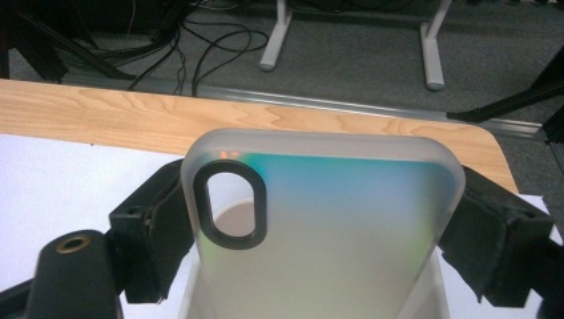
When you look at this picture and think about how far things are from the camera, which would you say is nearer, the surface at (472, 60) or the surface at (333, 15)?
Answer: The surface at (472, 60).
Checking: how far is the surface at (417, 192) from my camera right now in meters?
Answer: 0.07 meters.
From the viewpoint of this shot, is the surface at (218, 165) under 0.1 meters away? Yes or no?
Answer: Yes.
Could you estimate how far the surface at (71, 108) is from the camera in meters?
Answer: 0.33 meters.
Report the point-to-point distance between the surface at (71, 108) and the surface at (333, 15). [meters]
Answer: 1.57 meters.
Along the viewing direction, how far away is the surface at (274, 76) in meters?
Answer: 1.31 meters.
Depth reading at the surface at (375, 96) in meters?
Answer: 1.24 meters.
